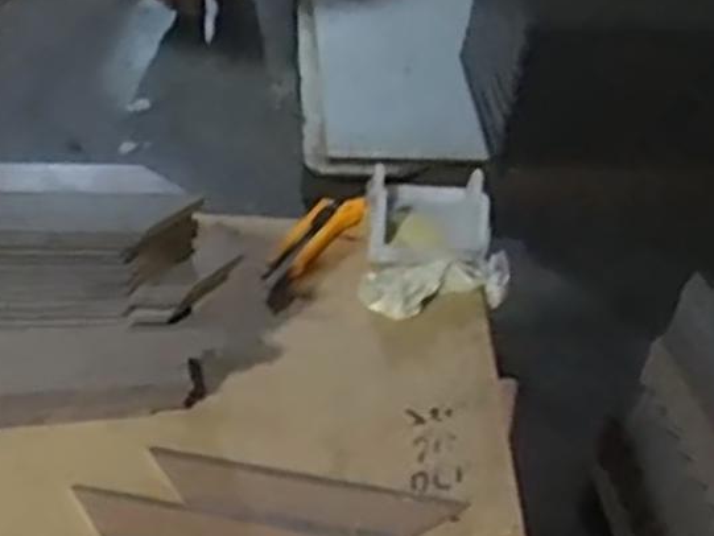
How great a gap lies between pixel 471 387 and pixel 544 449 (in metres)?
0.889

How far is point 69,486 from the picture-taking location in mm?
708

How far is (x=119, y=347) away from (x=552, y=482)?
1101mm

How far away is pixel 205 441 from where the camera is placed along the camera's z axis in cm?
75.6

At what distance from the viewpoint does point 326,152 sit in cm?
228.3

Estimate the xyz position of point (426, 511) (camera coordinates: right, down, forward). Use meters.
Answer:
(0.048, 0.170, 0.724)

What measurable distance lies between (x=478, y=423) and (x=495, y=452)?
2.6cm

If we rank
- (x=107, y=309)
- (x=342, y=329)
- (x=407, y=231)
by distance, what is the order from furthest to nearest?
(x=407, y=231) → (x=342, y=329) → (x=107, y=309)

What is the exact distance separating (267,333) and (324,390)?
7.2cm

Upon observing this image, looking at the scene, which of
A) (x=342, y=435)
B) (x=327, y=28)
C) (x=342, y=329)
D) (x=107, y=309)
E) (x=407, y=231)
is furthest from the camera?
(x=327, y=28)

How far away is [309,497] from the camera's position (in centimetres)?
71.5

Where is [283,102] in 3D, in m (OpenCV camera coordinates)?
(-0.185, -0.414, 2.559)

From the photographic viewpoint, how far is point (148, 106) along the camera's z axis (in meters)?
2.533

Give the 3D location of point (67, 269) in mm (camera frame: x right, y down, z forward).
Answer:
(-190, 1, 668)

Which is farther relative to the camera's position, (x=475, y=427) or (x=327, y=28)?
(x=327, y=28)

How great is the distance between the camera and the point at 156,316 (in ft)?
2.302

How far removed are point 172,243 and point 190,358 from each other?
3.52 inches

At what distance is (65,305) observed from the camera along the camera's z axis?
2.256 feet

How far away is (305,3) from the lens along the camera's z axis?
9.279ft

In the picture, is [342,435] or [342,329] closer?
[342,435]

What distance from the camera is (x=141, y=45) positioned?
103.43 inches

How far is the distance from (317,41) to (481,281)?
1.801 meters

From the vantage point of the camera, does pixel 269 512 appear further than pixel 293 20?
No
